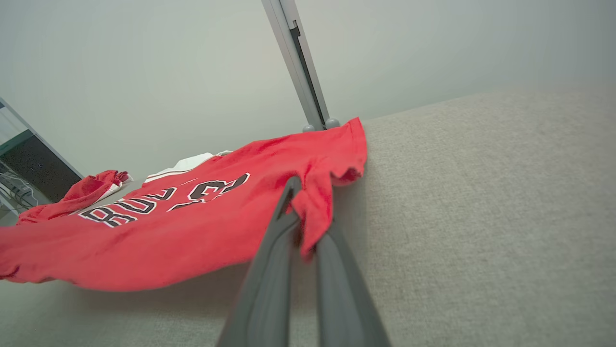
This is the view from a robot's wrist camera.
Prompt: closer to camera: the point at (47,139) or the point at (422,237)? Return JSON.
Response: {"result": "point at (422,237)"}

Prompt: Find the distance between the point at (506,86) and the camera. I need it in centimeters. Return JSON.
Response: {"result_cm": 32.2}

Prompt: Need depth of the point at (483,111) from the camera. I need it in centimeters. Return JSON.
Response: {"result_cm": 28.9}

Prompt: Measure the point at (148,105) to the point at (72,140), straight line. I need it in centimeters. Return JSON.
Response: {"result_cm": 41.9}

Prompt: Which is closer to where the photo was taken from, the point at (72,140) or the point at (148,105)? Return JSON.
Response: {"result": "point at (148,105)"}

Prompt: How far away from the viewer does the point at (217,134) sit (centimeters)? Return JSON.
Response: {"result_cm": 75.0}

